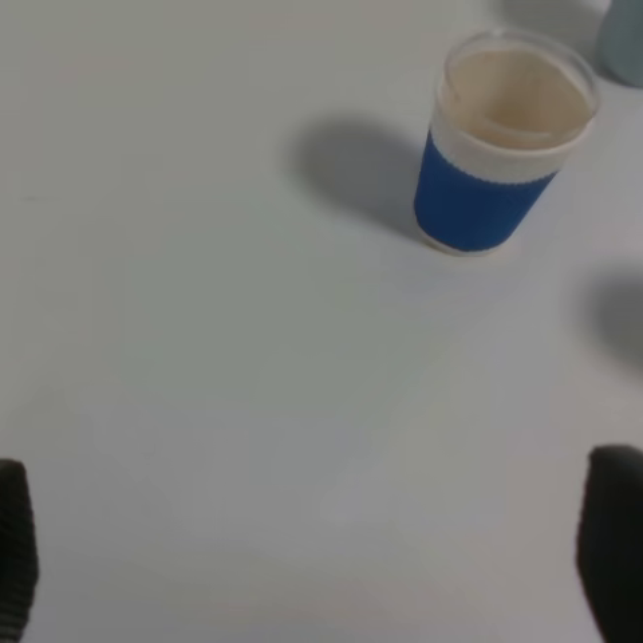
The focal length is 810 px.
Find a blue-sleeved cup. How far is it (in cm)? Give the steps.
Location: (519, 101)
Opposite edges: (468, 253), (537, 36)
Apparent span = √((537 - 468)² + (253 - 36)²) = 228 px
Real span ≈ 10.7 cm
Depth = focal length × real span / apparent span = 810 × 10.7 / 228 = 38.0 cm
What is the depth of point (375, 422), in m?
0.368
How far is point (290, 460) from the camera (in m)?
0.354
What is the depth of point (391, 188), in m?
0.453
